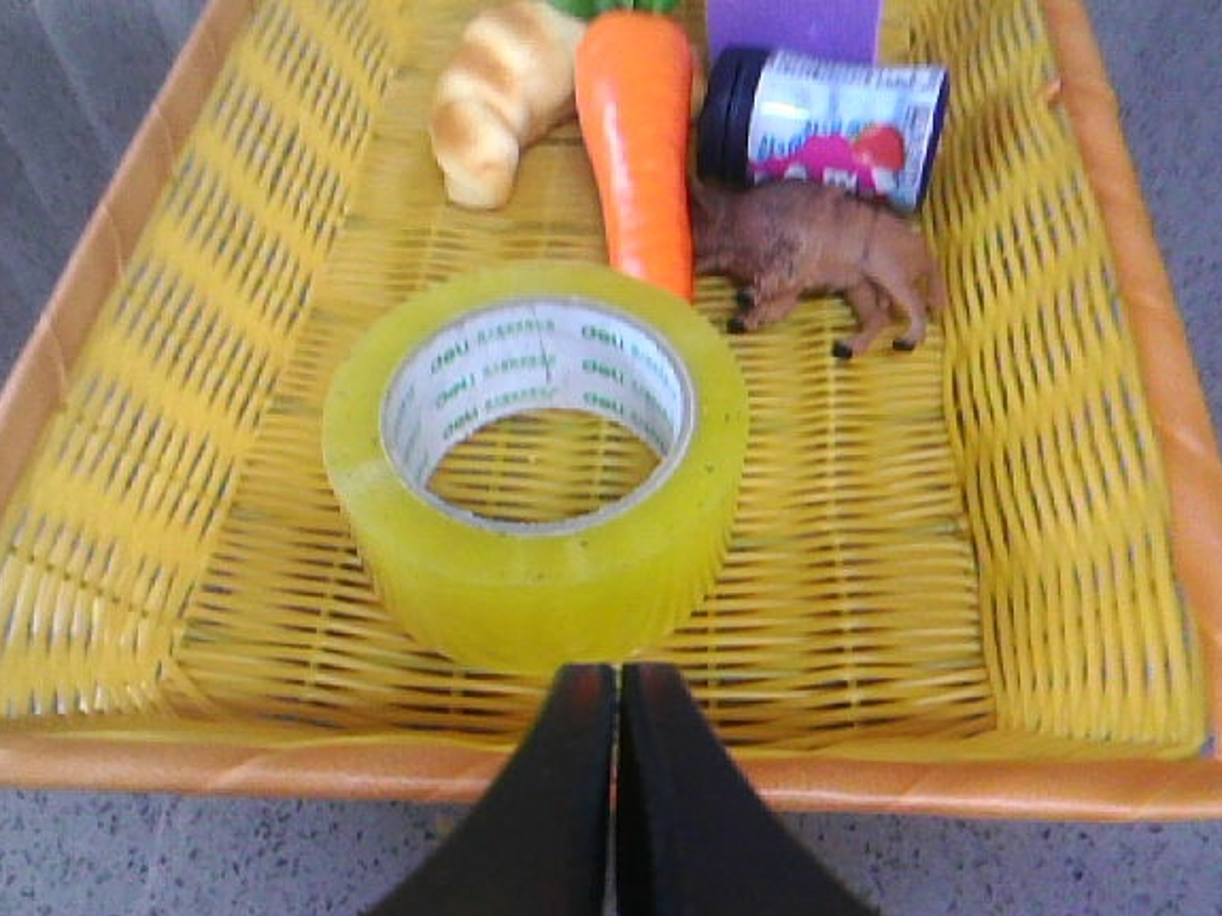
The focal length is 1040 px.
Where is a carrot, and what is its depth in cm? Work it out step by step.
Location: (634, 58)
Opposite edges: (589, 154), (687, 154)
Apparent size = 687 - 589 = 98 px
True size ≈ 3.3 cm
Distance from the camera = focal length × true size / apparent size = 1040 × 3.3 / 98 = 35.0 cm
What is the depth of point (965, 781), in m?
0.196
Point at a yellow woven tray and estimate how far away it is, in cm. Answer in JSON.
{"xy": [978, 606], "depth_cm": 27.4}
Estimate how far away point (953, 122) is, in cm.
37.8
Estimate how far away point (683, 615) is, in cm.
27.2
